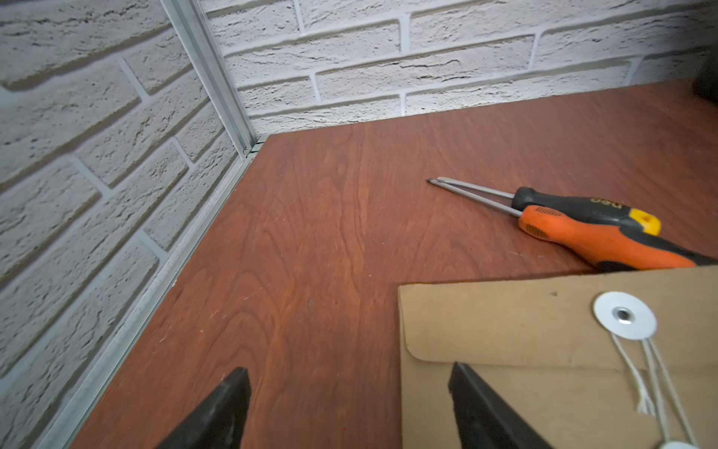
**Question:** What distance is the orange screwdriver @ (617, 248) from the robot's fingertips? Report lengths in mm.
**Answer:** approx. 192 millimetres

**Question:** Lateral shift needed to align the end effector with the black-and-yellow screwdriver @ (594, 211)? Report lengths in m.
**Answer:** right: 0.178 metres

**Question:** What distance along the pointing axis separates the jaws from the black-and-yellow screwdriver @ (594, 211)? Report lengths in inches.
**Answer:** approx. 4.3 inches

